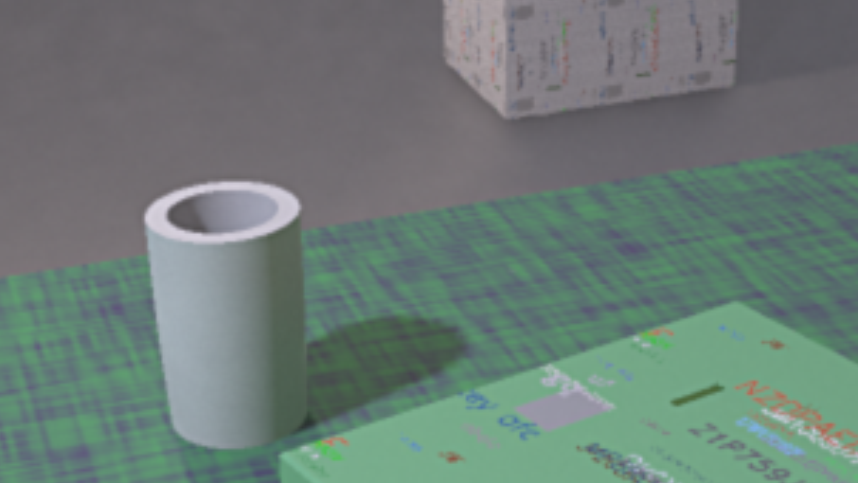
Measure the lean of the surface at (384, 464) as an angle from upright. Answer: around 90°
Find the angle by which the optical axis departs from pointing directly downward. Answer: around 66°
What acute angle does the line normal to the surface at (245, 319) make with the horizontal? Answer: around 1°
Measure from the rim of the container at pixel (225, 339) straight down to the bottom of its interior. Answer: around 0.04m
